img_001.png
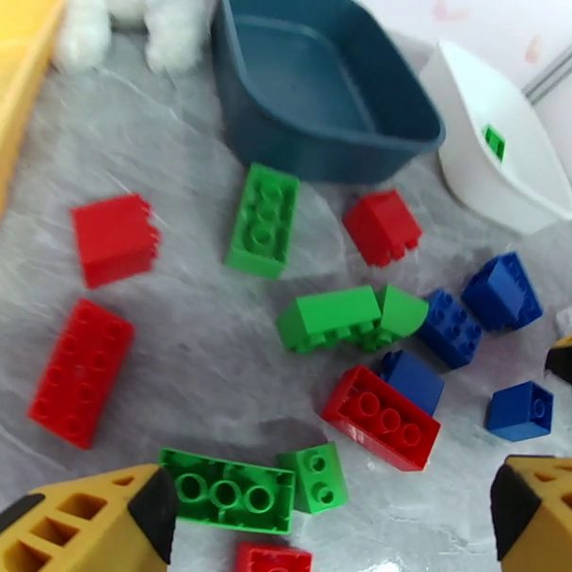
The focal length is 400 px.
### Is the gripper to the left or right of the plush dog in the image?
Right.

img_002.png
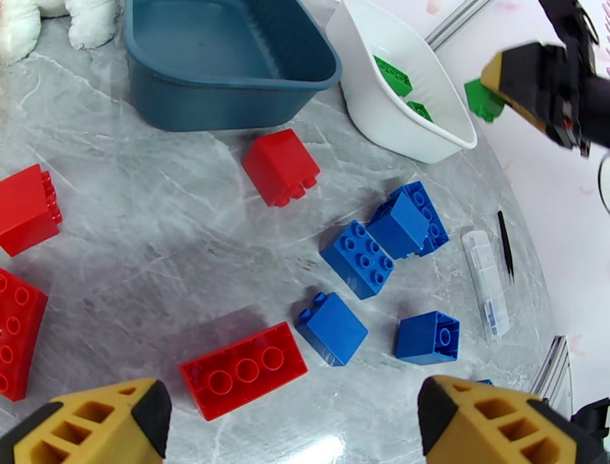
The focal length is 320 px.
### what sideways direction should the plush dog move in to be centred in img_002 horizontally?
Right.

